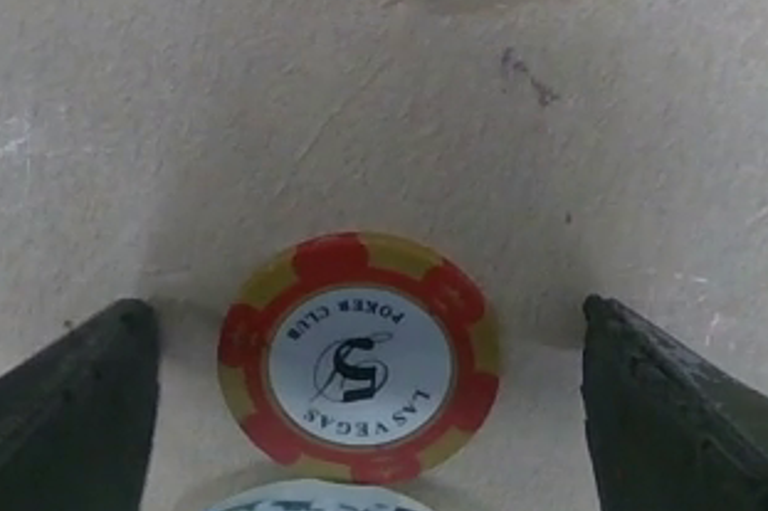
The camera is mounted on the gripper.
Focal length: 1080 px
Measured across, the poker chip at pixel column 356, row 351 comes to 1.6 in.
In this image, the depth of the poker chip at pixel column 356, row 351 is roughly 6.0 in.
